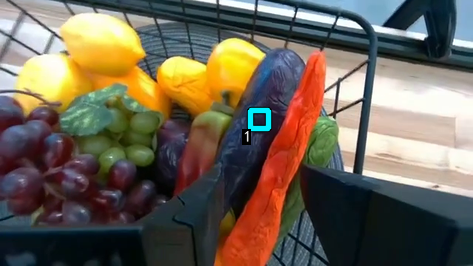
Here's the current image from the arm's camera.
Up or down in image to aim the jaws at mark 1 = up
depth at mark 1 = 6 inches
